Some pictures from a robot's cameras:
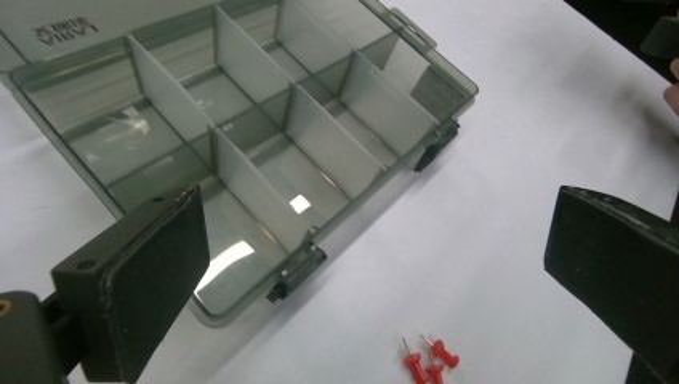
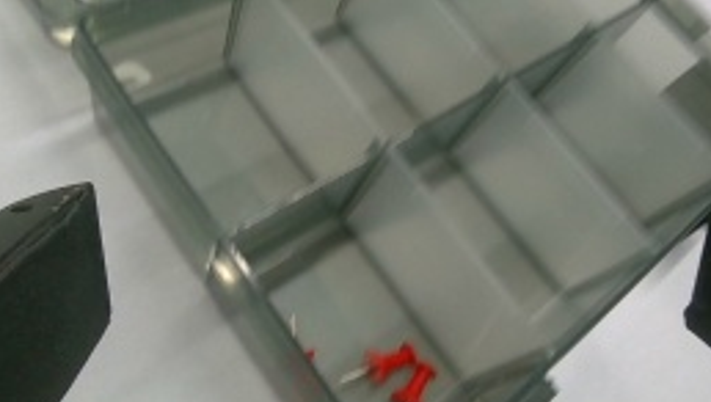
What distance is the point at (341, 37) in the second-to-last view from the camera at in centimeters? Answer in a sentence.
The z-distance from the camera to the point at (341, 37) in the second-to-last view is 20.3 centimetres.
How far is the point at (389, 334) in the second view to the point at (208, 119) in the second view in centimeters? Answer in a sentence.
The actual distance between the point at (389, 334) in the second view and the point at (208, 119) in the second view is close to 8.5 centimetres.
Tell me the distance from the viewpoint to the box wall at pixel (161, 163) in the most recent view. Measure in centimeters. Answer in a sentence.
The box wall at pixel (161, 163) in the most recent view lies at roughly 13.2 centimetres from the camera.
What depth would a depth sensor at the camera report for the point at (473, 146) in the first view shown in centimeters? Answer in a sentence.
The point at (473, 146) in the first view shown has a depth from the camera of 25.3 centimetres.
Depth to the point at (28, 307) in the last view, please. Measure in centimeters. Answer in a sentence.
The point at (28, 307) in the last view sits 6.8 centimetres from the camera.
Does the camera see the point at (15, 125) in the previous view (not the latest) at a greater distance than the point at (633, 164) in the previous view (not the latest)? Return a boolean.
False
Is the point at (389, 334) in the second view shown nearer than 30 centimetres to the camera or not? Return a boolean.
True
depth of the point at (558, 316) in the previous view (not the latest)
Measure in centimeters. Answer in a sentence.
The estimated depth of the point at (558, 316) in the previous view (not the latest) from the camera is 20.9 centimetres.
